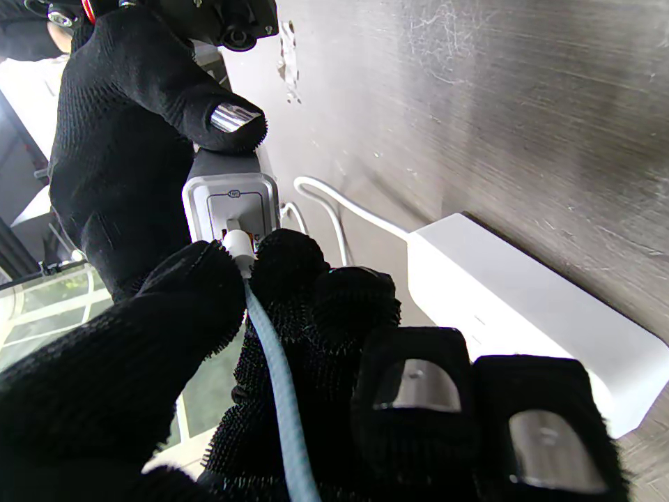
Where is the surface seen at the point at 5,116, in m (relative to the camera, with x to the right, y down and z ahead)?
(-2.335, -0.955, 2.734)

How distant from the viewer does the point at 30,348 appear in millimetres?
746

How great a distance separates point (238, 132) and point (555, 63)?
11.0 centimetres

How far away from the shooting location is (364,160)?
304mm

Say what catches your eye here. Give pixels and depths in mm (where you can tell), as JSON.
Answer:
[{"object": "white cable plug", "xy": [238, 246]}, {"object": "white power strip", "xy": [529, 314], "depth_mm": 137}, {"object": "light blue cable", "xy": [282, 390]}]

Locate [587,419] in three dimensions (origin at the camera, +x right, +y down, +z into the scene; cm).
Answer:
(4.1, 2.7, 6.0)

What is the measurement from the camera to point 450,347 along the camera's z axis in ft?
0.235

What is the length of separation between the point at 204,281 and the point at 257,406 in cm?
3.1

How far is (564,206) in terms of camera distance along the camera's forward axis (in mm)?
140

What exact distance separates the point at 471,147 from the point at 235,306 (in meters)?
0.138

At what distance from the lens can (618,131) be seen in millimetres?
114

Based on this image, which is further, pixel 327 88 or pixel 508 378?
pixel 327 88

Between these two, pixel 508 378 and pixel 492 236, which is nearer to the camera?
pixel 508 378

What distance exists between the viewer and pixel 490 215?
0.180 metres

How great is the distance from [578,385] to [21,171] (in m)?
3.594

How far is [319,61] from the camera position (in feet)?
1.058

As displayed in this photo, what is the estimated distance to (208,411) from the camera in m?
0.653

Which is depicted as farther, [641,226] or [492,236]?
[492,236]
